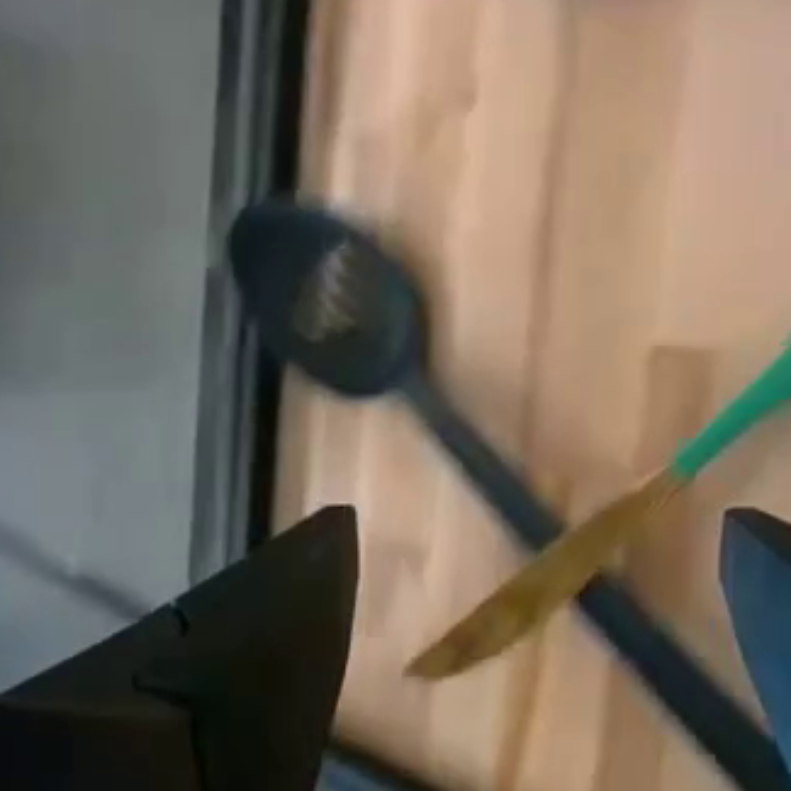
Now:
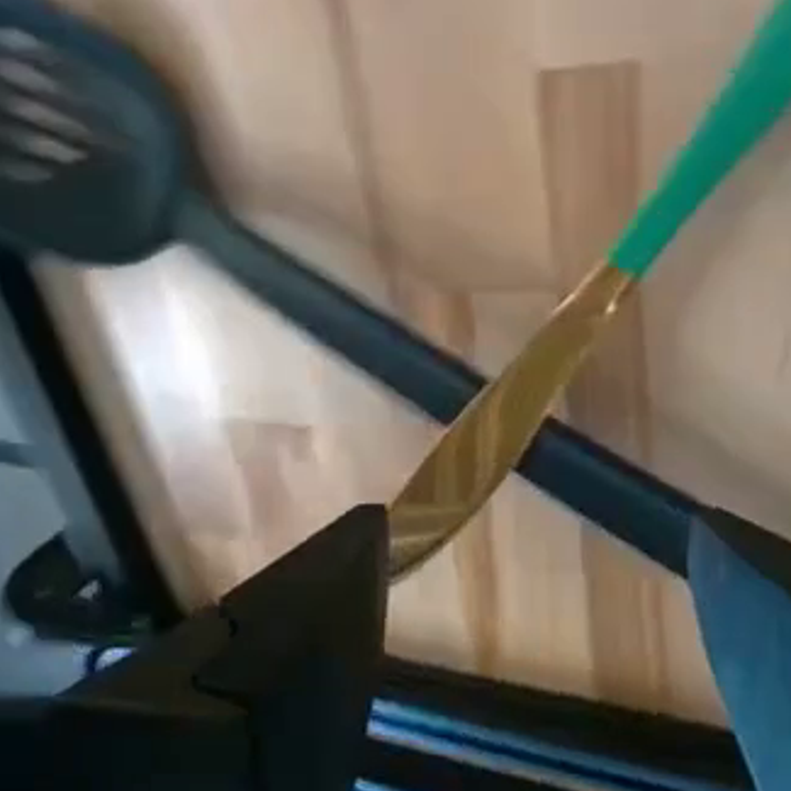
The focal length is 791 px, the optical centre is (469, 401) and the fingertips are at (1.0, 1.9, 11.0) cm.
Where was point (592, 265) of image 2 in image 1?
[661, 465]
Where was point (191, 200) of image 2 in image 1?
[412, 365]
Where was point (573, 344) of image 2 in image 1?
[633, 517]
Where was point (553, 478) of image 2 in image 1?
[600, 612]
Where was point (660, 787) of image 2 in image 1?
out of view
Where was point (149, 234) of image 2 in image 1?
[384, 379]
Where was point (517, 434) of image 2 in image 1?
[577, 575]
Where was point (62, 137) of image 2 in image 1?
[346, 309]
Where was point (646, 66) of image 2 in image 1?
[723, 353]
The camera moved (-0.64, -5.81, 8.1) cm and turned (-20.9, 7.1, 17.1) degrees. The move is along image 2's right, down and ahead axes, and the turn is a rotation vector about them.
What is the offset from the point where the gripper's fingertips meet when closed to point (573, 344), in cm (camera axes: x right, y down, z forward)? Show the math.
In image 1: (633, 517)
Lens distortion: small
With the camera's turn undone = (633, 517) rotated by (20.9, -7.1, -17.1) degrees = (519, 190)
Disparity in y = 190 - 344 = -154 px
Pixels from centre = 190 - 401 = -211 px
Depth = (focal length * move down - pixels from centre * move ahead) / disparity = (791 * (-5.81) - (-211) * 8.1) / (-154) = (-4595.71 - (-1709.1)) / (-154) = -2886.61 / (-154) = 18.7 cm
Right of the camera = (x - centre x) * depth / focal length = (573 - 469) * 18.7 / 791 = 2.5 cm
Down from the camera = (y - centre y) * depth / focal length = (344 - 401) * 18.7 / 791 = -1.3 cm
Offset = (right, down, depth) - fingertips = (2.5, -1.3, 18.7) - (1.0, 1.9, 11.0) = (1.5, -3.2, 7.7) cm
If I closed now, would that point be between the fingertips? no
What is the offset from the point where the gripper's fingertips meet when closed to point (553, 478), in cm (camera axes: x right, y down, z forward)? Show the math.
In image 1: (600, 612)
Lens distortion: small
With the camera's turn undone = (600, 612) rotated by (20.9, -7.1, -17.1) degrees = (511, 290)
Disparity in y = 290 - 478 = -188 px
Pixels from centre = 290 - 401 = -111 px
Depth = (focal length * move down - pixels from centre * move ahead) / disparity = (791 * (-5.81) - (-111) * 8.1) / (-188) = (-4595.71 - (-899.1)) / (-188) = -3696.61 / (-188) = 19.7 cm
Right of the camera = (x - centre x) * depth / focal length = (553 - 469) * 19.7 / 791 = 2.1 cm
Down from the camera = (y - centre y) * depth / focal length = (478 - 401) * 19.7 / 791 = 1.9 cm
Offset = (right, down, depth) - fingertips = (2.1, 1.9, 19.7) - (1.0, 1.9, 11.0) = (1.1, 0.0, 8.7) cm
If I closed now, would that point be between the fingertips? no
